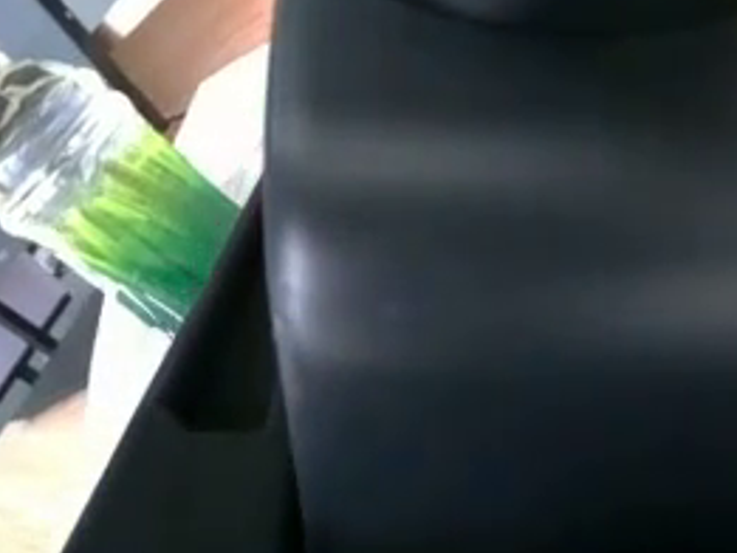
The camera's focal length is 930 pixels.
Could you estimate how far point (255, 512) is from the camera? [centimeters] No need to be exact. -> Around 8 cm.
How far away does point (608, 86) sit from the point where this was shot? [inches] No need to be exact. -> Around 2 in.
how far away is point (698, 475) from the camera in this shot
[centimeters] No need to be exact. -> Around 6 cm.
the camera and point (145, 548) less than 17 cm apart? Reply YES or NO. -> YES.
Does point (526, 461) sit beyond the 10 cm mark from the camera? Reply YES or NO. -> NO.
